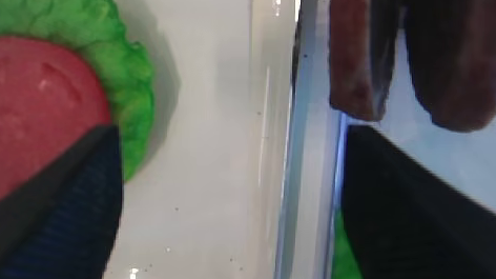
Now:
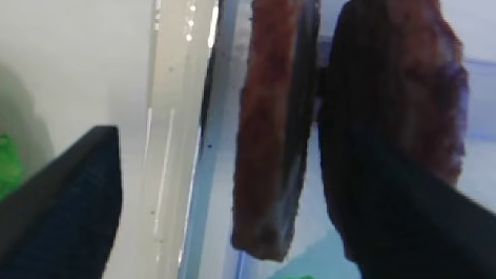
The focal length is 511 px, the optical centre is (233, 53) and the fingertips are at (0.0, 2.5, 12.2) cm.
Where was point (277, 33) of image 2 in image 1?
out of view
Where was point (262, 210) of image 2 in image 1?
[353, 65]
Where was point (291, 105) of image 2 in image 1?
out of view
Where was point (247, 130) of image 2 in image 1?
out of view
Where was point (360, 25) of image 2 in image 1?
out of view
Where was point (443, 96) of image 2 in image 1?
out of view
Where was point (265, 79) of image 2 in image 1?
out of view
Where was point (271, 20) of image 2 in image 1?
out of view
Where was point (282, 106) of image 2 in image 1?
out of view
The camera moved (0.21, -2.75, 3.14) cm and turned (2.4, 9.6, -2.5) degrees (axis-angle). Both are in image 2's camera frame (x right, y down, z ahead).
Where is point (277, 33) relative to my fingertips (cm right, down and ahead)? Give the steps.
Same point in image 1: out of view, so can't triangulate
Depth ≈ 12.4 cm
Right of the camera = (x - centre x) × depth / focal length = (277 - 233) × 12.4 / 511 = 1.1 cm
Down from the camera = (y - centre y) × depth / focal length = (33 - 53) × 12.4 / 511 = -0.5 cm
Offset = (right, down, depth) - fingertips = (1.1, -0.5, 12.4) - (0.0, 2.5, 12.2) = (1.1, -3.0, 0.2) cm
Would closing now pinch that exact spot? no
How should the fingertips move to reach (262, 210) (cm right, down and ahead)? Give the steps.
Same point in image 1: (353, 65)
Lens distortion: small
Without the rotation = (353, 65) rotated by (-2.4, -9.6, 2.5) degrees = (264, 89)
Parallax in y = 89 - 210 = -121 px
Pixels from centre = 89 - 53 = 36 px
Depth = (focal length × move down - pixels from centre × move ahead) / parallax = (511 × (-2.75) - 36 × 3.14) / (-121) = (-1405.25 - 113.04) / (-121) = -1518.29 / (-121) = 12.5 cm
Right of the camera = (x - centre x) × depth / focal length = (262 - 233) × 12.5 / 511 = 0.7 cm
Down from the camera = (y - centre y) × depth / focal length = (210 - 53) × 12.5 / 511 = 3.8 cm
Offset = (right, down, depth) - fingertips = (0.7, 3.8, 12.5) - (0.0, 2.5, 12.2) = (0.7, 1.3, 0.3) cm
Would closing now pinch that exact spot? maybe
